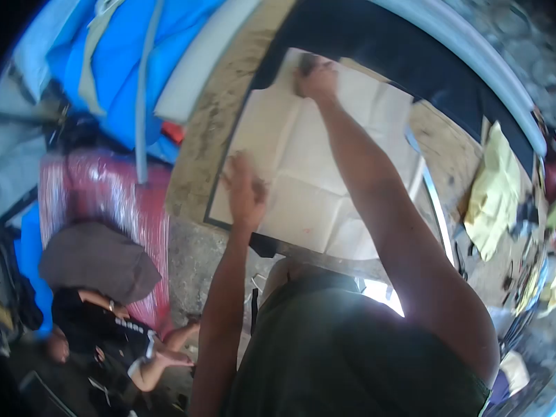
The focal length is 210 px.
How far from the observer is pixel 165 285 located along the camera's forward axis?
1.416 m

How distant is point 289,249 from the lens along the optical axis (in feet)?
1.754

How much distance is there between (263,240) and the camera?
53.6 cm

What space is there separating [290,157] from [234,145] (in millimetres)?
139

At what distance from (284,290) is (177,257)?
126.7 centimetres

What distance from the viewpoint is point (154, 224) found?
46.55 inches

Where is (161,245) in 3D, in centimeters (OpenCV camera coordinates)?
(-81.0, 24.6, 130.6)

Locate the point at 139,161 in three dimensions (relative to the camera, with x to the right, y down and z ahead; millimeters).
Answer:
(-398, -136, 505)

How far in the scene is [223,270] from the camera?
0.420m

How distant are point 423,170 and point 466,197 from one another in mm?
234

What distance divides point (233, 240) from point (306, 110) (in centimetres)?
35.9

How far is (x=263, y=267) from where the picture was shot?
147.7 centimetres

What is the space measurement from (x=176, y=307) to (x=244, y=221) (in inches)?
65.78

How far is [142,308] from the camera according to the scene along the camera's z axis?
107.6cm

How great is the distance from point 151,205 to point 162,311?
870mm

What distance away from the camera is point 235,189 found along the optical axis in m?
0.474

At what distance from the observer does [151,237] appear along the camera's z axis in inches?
45.23

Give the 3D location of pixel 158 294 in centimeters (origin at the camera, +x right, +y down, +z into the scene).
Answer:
(-88.3, 61.0, 128.7)
